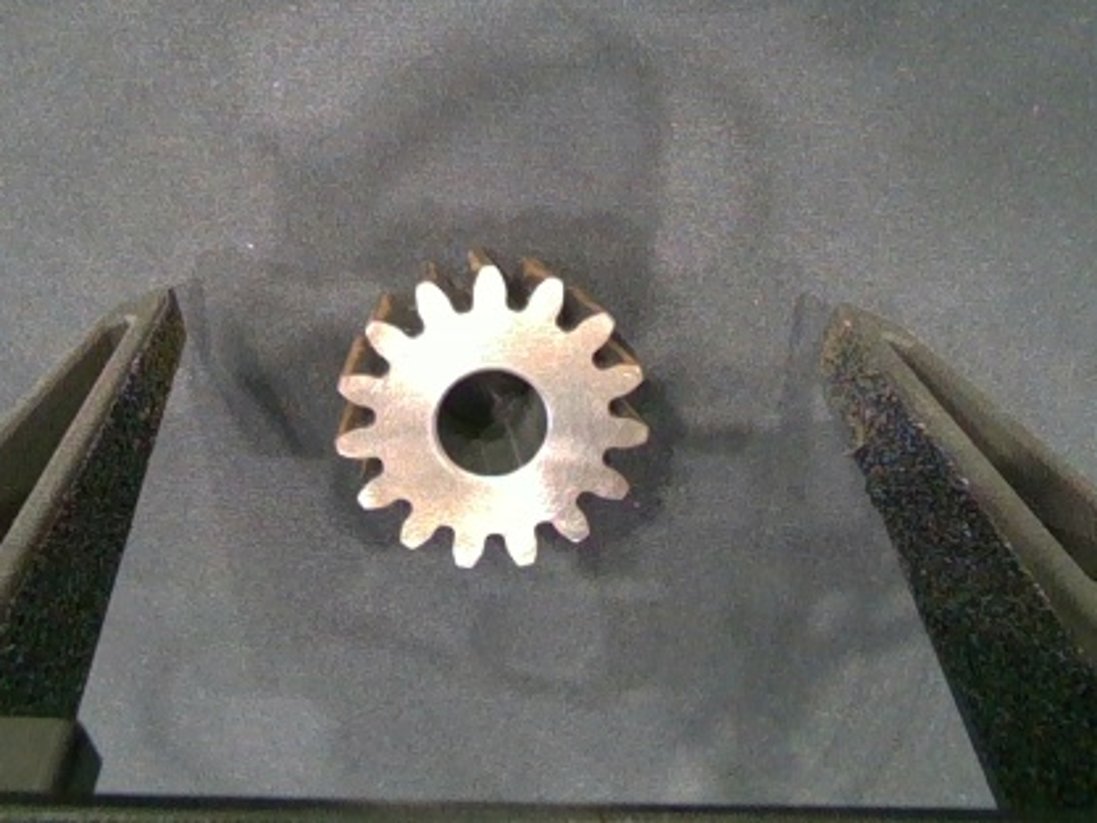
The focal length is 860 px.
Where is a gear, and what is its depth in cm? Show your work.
Position in the image: (487, 414)
Edge pixels: (375, 314), (580, 495)
Size in pixels = √((580 - 375)² + (495 - 314)²) = 273 px
Real size ≈ 3.9 cm
Depth = focal length × real size / size in pixels = 860 × 3.9 / 273 = 12.3 cm
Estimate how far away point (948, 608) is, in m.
0.091
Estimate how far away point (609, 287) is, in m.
0.135
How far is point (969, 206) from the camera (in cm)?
13.3
